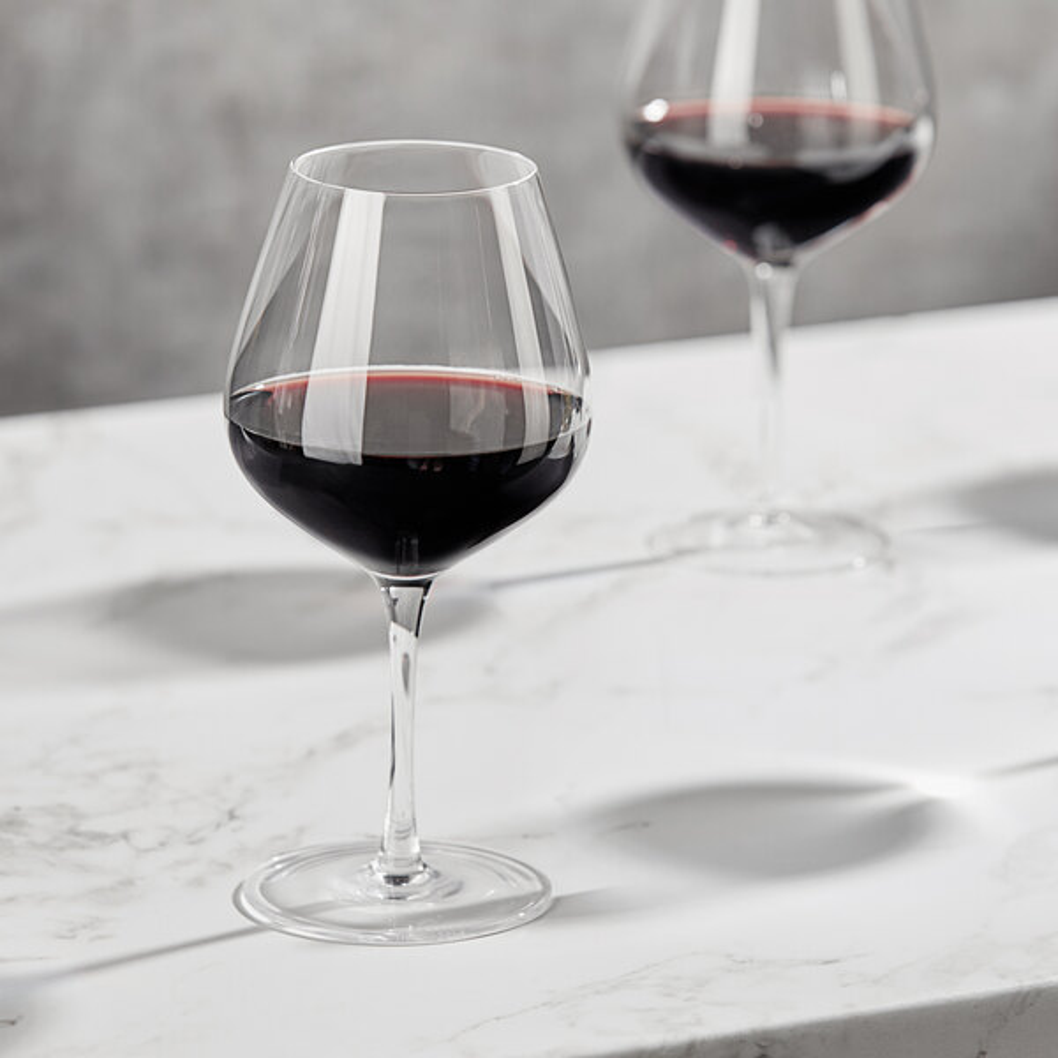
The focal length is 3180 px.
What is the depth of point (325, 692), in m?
1.082
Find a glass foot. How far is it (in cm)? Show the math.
Pixel: (387, 908)
Edges: (235, 894), (549, 894)
Size in the image = 549 - 235 = 314 px
Actual size ≈ 9.2 cm
Depth = focal length · actual size / size in the image = 3180 · 9.2 / 314 = 93.2 cm
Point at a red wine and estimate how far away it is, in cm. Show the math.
Pixel: (404, 457)
Edges: (235, 457), (573, 461)
Size in the image = √((573 - 235)² + (461 - 457)²) = 338 px
Actual size ≈ 9.5 cm
Depth = focal length · actual size / size in the image = 3180 · 9.5 / 338 = 89.4 cm
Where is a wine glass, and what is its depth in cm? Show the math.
Pixel: (402, 459)
Edges: (388, 938), (417, 141)
Size in the image = √((417 - 388)² + (938 - 141)²) = 798 px
Actual size ≈ 22.2 cm
Depth = focal length · actual size / size in the image = 3180 · 22.2 / 798 = 88.5 cm
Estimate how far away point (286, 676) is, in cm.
109.9
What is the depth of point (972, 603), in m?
1.169
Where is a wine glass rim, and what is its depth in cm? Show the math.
Pixel: (413, 143)
Edges: (290, 164), (538, 170)
Size in the image = √((538 - 290)² + (170 - 164)²) = 248 px
Actual size ≈ 7.0 cm
Depth = focal length · actual size / size in the image = 3180 · 7.0 / 248 = 89.8 cm
